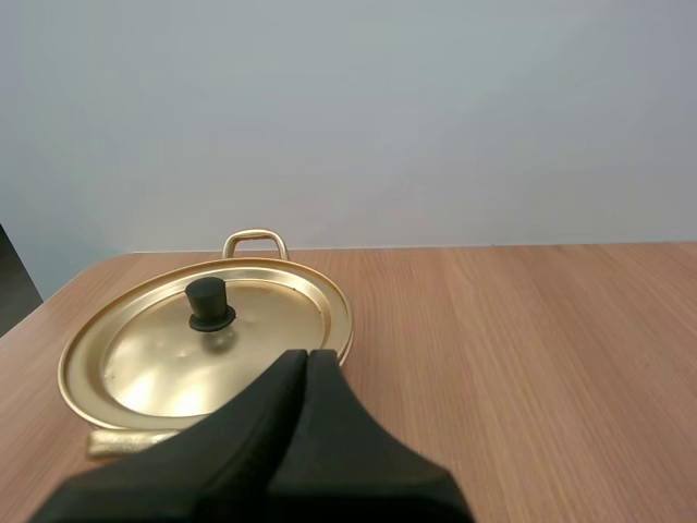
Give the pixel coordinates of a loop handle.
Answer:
(256,243)

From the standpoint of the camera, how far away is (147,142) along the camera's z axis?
0.449m

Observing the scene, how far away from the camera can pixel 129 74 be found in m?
0.414

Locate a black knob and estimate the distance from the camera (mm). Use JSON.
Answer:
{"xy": [208, 304], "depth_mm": 238}

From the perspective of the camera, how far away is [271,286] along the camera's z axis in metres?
0.292

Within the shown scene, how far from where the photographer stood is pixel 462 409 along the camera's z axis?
0.284m

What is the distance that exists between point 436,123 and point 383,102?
5.7 cm

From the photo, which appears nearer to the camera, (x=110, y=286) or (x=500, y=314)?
(x=500, y=314)

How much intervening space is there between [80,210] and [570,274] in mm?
552

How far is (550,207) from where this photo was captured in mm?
466

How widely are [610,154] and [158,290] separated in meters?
0.443

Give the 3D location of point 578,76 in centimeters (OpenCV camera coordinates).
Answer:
(21.1, -17.5, 39.9)

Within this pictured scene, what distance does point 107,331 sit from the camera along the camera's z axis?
24.3 cm

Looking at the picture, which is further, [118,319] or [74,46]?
[74,46]

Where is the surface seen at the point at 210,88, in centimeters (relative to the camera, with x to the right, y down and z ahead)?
(-14.4, -17.0, 41.8)

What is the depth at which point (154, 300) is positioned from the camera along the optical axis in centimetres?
27.4

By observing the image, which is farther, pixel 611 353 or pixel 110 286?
pixel 110 286

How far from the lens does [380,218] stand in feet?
1.585

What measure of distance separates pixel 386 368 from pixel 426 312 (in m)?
0.082
